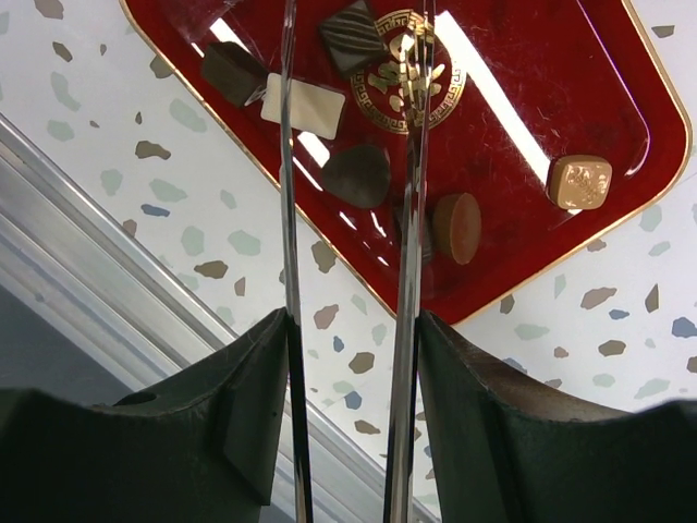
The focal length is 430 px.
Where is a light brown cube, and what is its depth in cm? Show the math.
Pixel: (579, 180)
Edges: (579, 155), (579, 209)
Span in pixels = 209 - 155 = 54 px
True span ≈ 2.7 cm
Distance = focal length × true span / span in pixels = 430 × 2.7 / 54 = 21.5 cm
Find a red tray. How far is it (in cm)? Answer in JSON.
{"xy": [546, 81], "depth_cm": 20.3}
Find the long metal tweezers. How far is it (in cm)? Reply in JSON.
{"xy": [419, 38], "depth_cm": 19.8}
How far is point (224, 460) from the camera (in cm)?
7.3
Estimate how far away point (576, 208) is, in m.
0.217
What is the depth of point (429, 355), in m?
0.123
